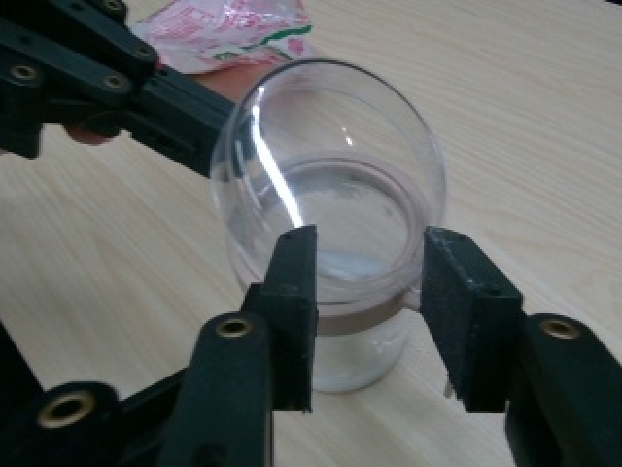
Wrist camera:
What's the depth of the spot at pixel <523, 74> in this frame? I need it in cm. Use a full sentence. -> The camera sees the spot at pixel <523, 74> at a depth of 36.4 centimetres.
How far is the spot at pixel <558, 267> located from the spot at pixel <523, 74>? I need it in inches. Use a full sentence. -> The Euclidean distance from the spot at pixel <558, 267> to the spot at pixel <523, 74> measures 8.0 inches.
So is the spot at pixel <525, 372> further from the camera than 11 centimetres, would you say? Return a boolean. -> false
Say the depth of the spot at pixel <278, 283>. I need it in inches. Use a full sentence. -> The distance from the camera to the spot at pixel <278, 283> is 3.0 inches.
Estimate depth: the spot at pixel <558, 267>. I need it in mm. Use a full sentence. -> The range from the camera to the spot at pixel <558, 267> is 247 millimetres.
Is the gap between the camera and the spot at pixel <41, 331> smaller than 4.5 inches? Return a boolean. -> false
